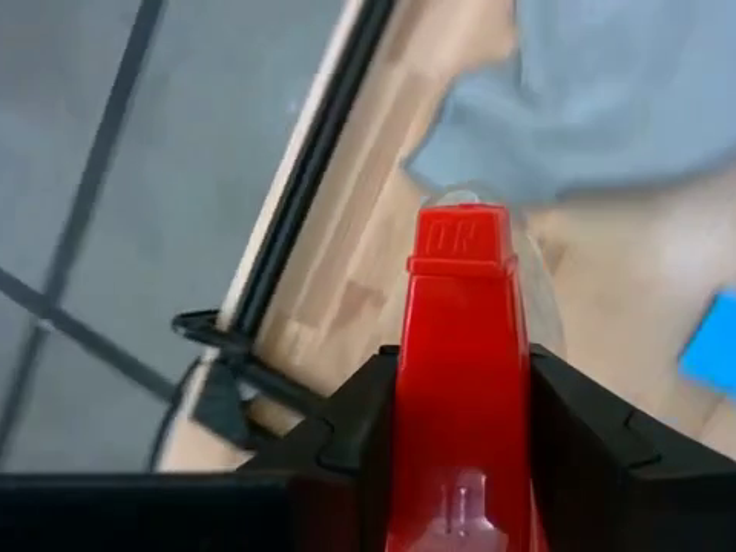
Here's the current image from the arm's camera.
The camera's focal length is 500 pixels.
Query: Estimate the true distance between the spot at pixel column 551, row 32 and the spot at pixel column 330, row 388. In mm, please. Digits only.
Result: 326
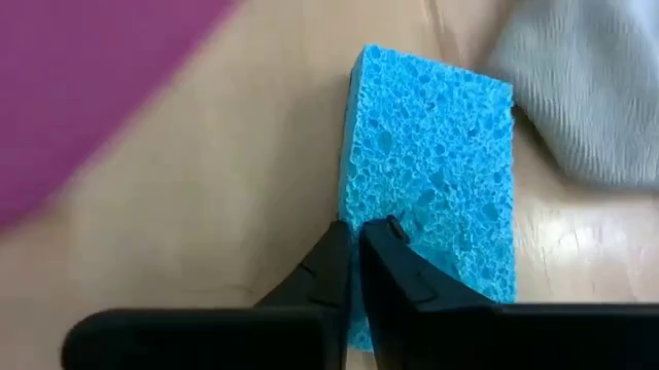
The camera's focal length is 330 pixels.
Query: Estimate the true distance between the spot at pixel column 346, row 268 and the spot at pixel column 583, row 293. In mm, please. Digits only.
Result: 141
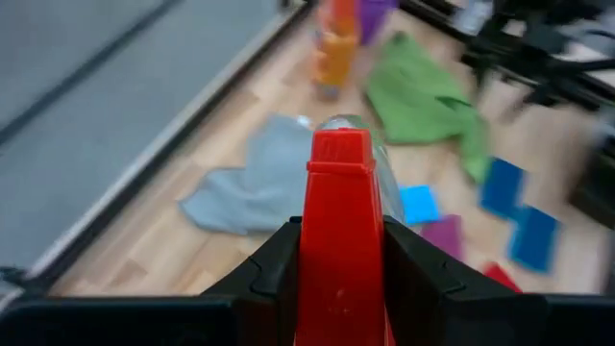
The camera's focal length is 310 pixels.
Query: Estimate the true distance between the spot at pixel column 228, row 278 and the spot at pixel column 189, row 124. In mm, please. Digits only.
Result: 525
